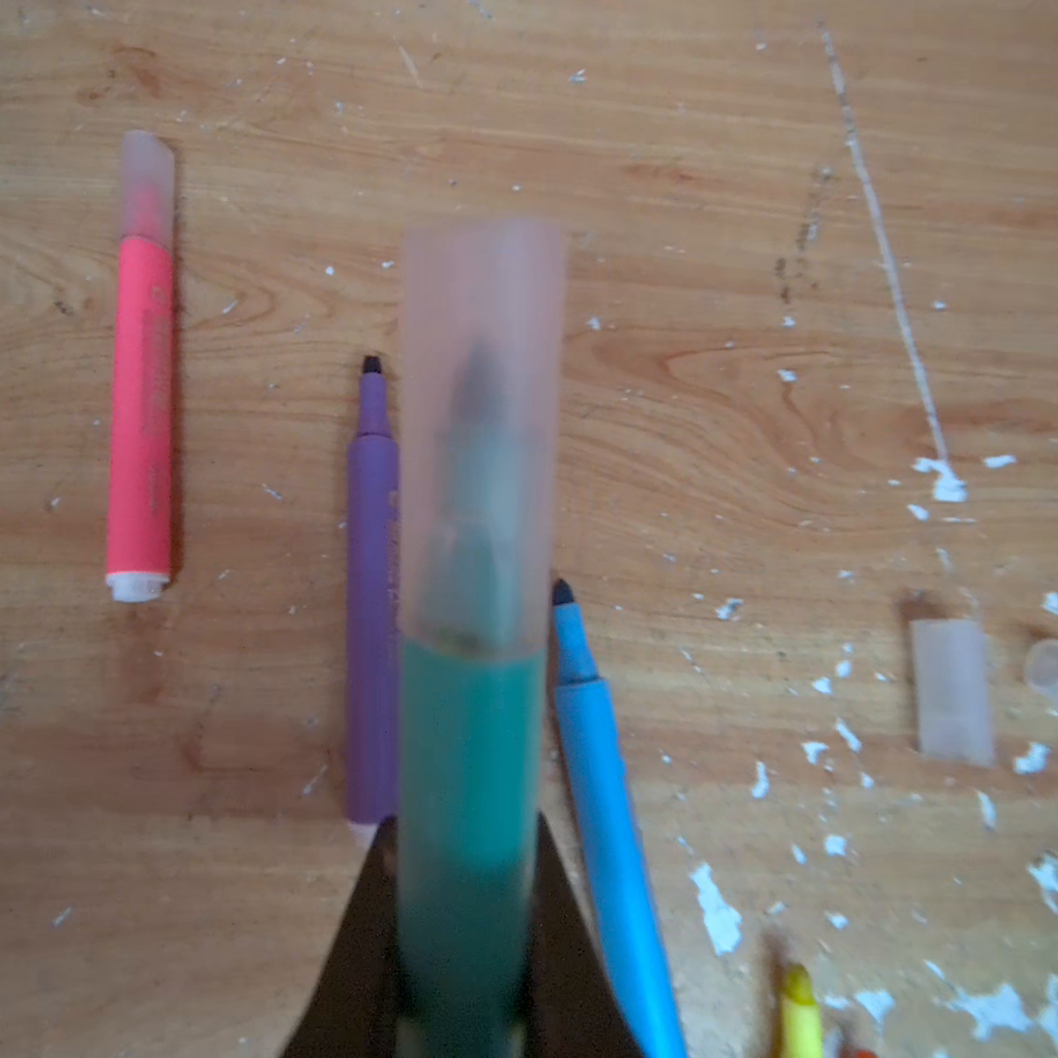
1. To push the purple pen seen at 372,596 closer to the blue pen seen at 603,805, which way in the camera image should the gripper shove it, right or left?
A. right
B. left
A
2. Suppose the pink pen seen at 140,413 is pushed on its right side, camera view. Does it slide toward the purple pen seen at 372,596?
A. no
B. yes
A
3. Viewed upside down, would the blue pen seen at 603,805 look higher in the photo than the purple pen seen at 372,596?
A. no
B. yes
B
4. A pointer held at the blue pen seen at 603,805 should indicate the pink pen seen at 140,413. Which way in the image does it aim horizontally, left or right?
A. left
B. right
A
